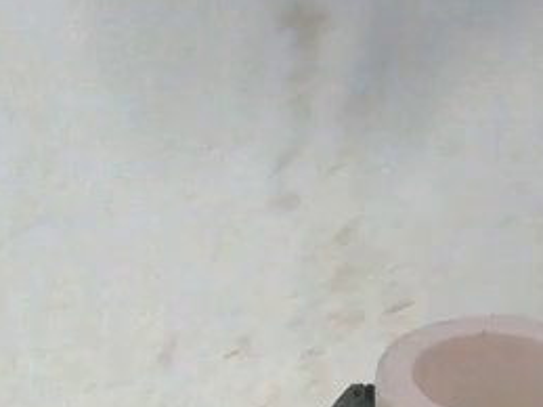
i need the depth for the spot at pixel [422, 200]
~0.245 m
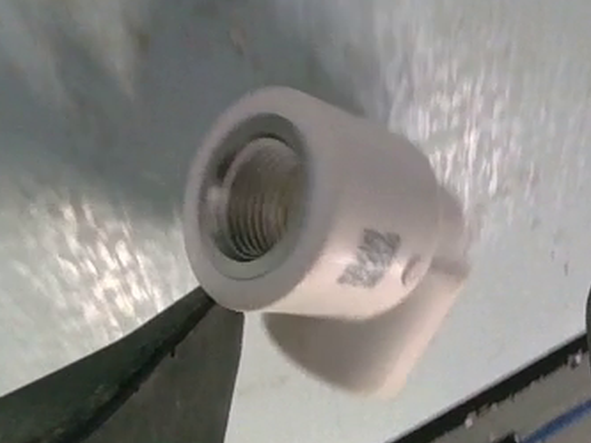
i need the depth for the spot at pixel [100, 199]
~0.141 m
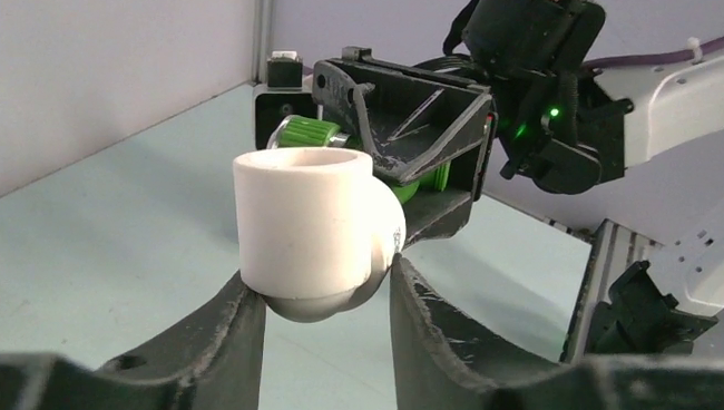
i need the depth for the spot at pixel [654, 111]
~0.334 m
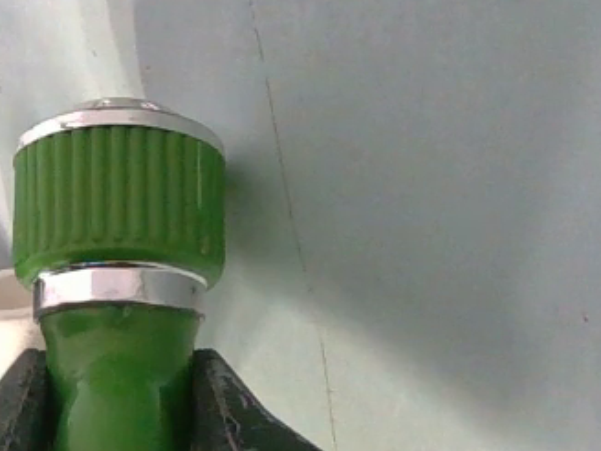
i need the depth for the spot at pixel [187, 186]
~0.128 m
